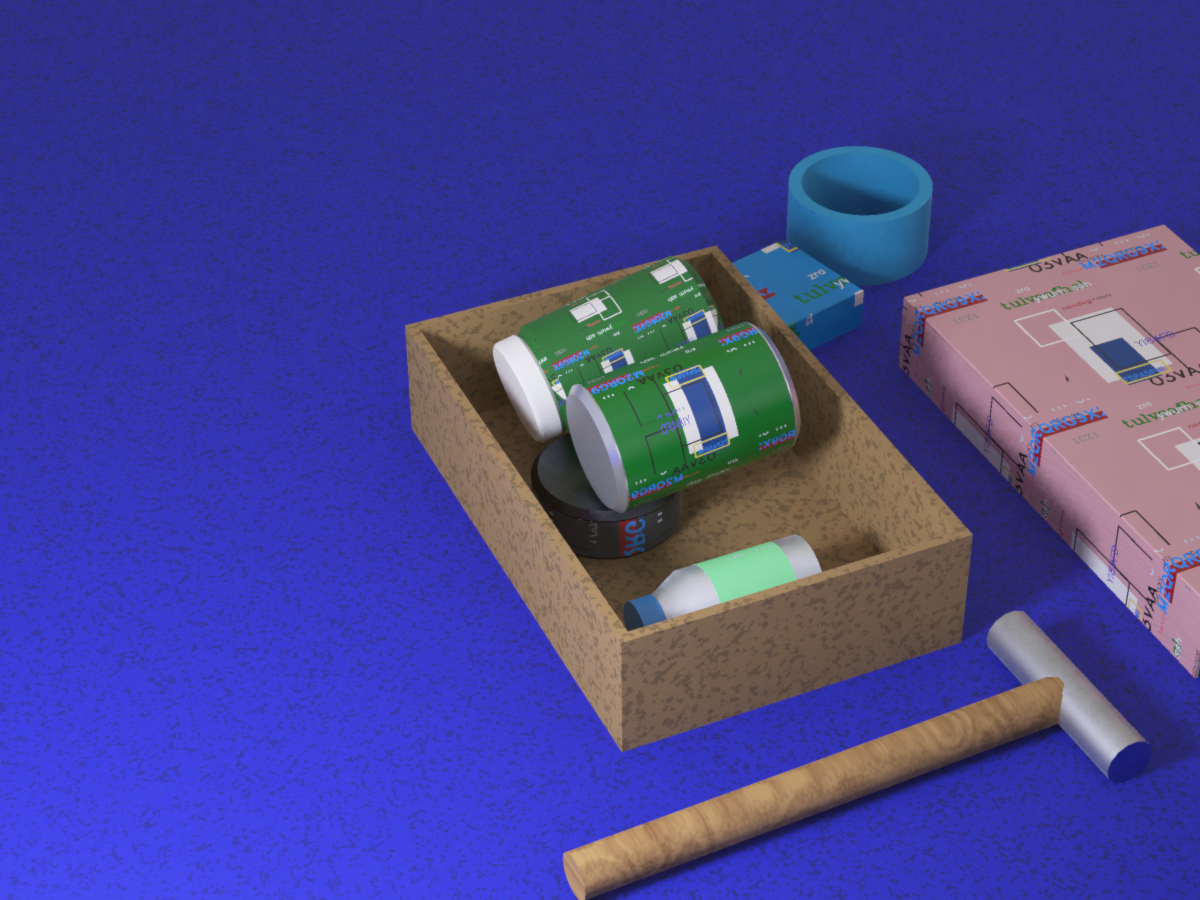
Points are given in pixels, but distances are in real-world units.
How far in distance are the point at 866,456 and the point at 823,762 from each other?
21.0 cm

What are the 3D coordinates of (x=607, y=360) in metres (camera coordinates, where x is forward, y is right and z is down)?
(1.450, 0.004, -0.050)

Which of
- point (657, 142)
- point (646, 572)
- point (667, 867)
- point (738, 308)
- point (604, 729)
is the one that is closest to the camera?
point (667, 867)

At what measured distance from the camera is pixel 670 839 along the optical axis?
123.7 centimetres

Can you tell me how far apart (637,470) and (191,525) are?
0.272 metres

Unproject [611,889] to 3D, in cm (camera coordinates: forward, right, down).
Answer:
(123.2, 0.5, 21.0)

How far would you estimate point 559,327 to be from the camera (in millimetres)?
1455

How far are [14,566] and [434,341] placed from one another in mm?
270

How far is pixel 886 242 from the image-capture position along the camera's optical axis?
5.356 feet

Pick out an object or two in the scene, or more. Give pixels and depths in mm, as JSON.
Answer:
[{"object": "jar", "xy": [601, 339], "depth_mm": 1450}, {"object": "can", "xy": [683, 416], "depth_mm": 1369}]

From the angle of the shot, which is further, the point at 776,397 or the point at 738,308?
the point at 738,308

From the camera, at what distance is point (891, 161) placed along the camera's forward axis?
1682 millimetres

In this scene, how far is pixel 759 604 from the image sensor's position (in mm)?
1298

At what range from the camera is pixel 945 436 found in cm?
152.5

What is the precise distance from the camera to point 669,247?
1687 millimetres

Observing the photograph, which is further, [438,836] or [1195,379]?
[1195,379]

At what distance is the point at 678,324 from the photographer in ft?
4.783

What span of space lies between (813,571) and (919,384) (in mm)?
239
